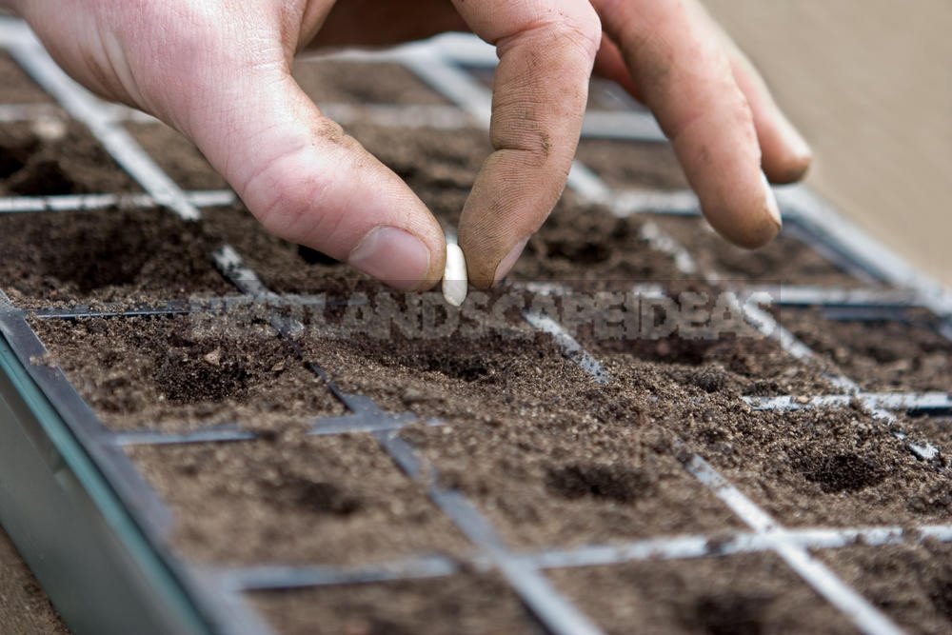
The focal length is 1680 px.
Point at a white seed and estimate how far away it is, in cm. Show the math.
Pixel: (455, 275)
Endpoints: (454, 243), (455, 306)
Size in pixels = √((455 - 454)² + (306 - 243)²) = 63 px
True size ≈ 1.2 cm
Distance from the camera = focal length × true size / size in pixels = 1680 × 1.2 / 63 = 32.0 cm
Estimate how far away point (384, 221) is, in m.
0.309
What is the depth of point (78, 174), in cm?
39.9
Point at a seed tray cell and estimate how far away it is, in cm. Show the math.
Pixel: (293, 503)
Endpoints: (150, 483), (465, 540)
Size in pixels = √((465 - 150)² + (540 - 483)²) = 320 px
True size ≈ 5.1 cm
Distance from the camera = focal length × true size / size in pixels = 1680 × 5.1 / 320 = 26.8 cm
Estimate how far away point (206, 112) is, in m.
0.312
